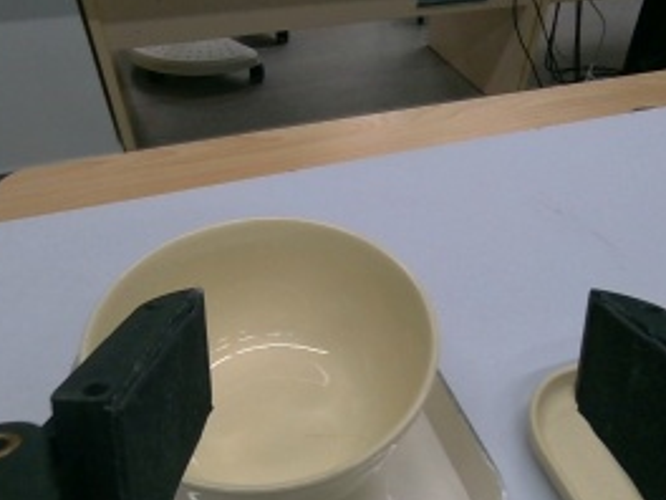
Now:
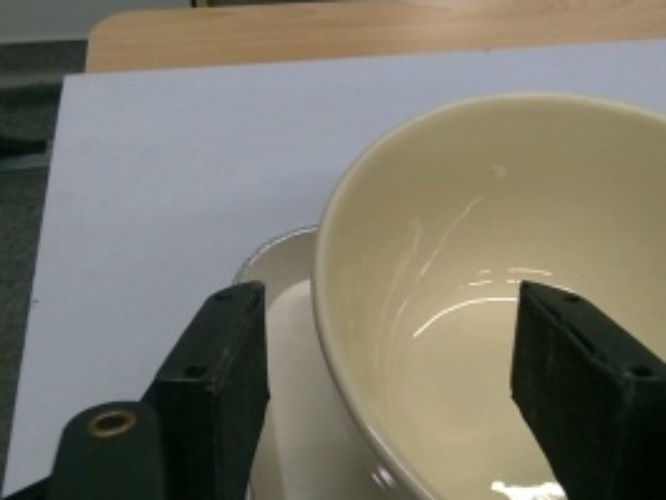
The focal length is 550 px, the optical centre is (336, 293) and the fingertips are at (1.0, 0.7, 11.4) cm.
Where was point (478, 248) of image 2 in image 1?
[237, 315]
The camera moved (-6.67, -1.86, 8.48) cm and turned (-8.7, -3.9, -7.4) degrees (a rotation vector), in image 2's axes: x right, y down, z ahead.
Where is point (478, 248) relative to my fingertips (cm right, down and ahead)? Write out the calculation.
In image 1: (237, 315)
Lens distortion: small
Without the rotation = (237, 315) rotated by (8.7, 3.9, 7.4) degrees = (278, 221)
Disparity in x = 278 − 478 = -200 px
Pixels from centre = 278 − 336 = -58 px
Depth = (focal length × move right − pixels from centre × move ahead) / disparity = (550 × (-6.67) − (-58) × 8.48) / (-200) = (-3668.5 − (-491.84)) / (-200) = -3176.66 / (-200) = 15.9 cm
Right of the camera = (x − centre x) × depth / focal length = (478 − 336) × 15.9 / 550 = 4.1 cm
Down from the camera = (y − centre y) × depth / focal length = (248 − 293) × 15.9 / 550 = -1.3 cm
Offset = (right, down, depth) − fingertips = (4.1, -1.3, 15.9) − (1.0, 0.7, 11.4) = (3.1, -2.0, 4.5) cm
Would closing now pinch that exact spot? no
